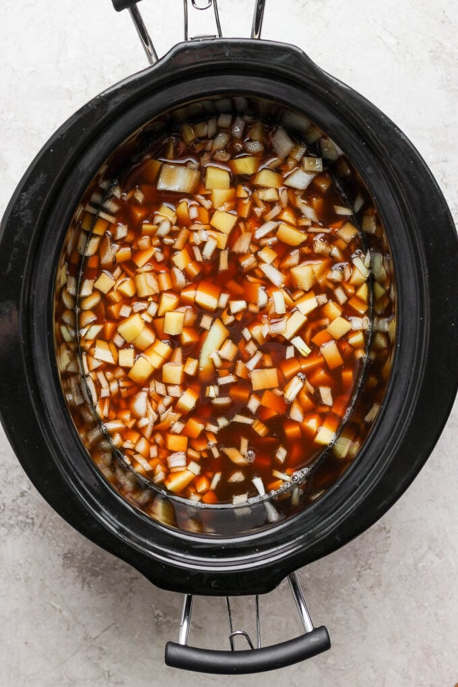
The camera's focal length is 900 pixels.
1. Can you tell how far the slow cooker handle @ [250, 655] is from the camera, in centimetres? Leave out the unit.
57.4
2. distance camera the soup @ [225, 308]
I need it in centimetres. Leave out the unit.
63.4
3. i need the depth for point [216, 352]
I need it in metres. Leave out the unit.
0.637
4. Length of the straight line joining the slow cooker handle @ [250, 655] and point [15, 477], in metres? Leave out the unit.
0.232
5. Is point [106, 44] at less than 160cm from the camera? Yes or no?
Yes.
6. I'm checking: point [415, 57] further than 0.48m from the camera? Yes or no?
Yes.
